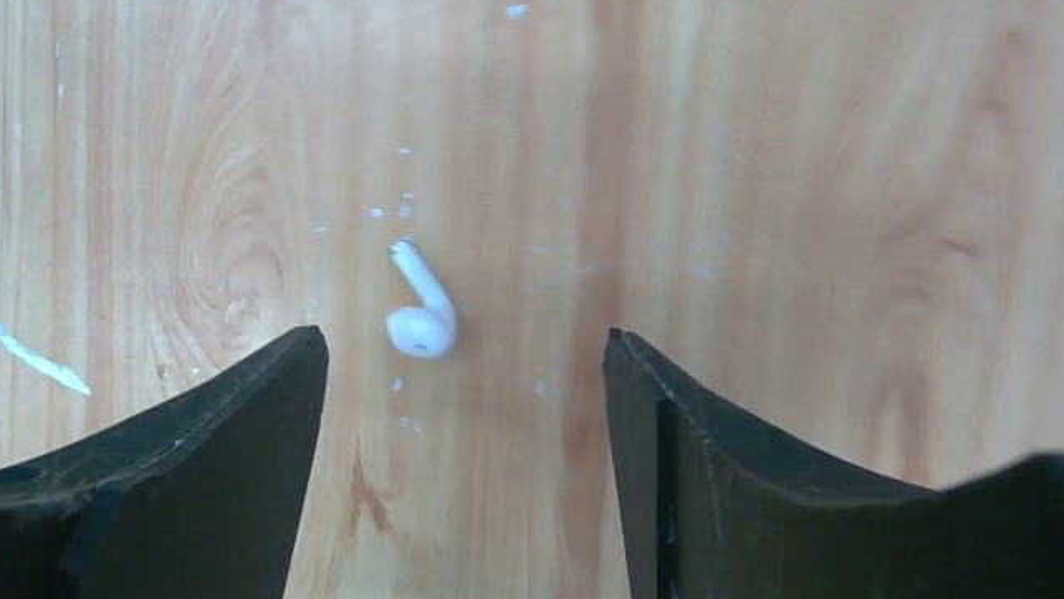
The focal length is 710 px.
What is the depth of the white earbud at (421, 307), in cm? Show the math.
Real span ≈ 2.9 cm
Opposite edges: (421, 257), (421, 358)
Span in pixels = 358 − 257 = 101 px
Depth = focal length × real span / span in pixels = 710 × 2.9 / 101 = 20.4 cm
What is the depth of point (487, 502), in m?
0.208
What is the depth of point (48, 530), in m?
0.060
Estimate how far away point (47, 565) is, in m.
0.060
